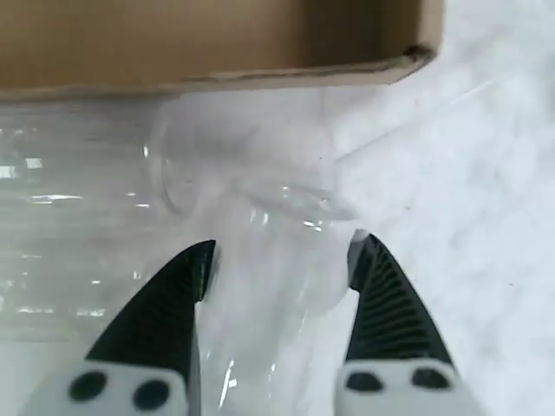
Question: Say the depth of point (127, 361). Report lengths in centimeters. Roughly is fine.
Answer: approx. 8 cm

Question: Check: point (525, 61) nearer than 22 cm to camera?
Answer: yes

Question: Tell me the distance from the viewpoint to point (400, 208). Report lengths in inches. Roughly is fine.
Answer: approx. 6 in

